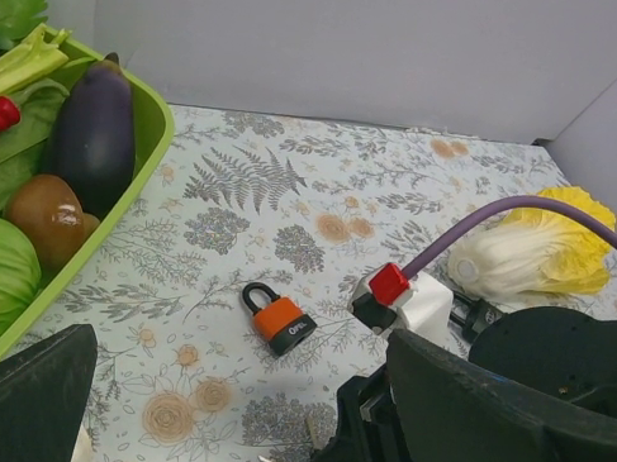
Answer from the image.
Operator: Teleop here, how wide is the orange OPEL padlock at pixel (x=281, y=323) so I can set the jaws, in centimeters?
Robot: about 4.2 cm
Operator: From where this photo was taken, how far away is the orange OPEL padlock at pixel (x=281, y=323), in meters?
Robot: about 0.440 m
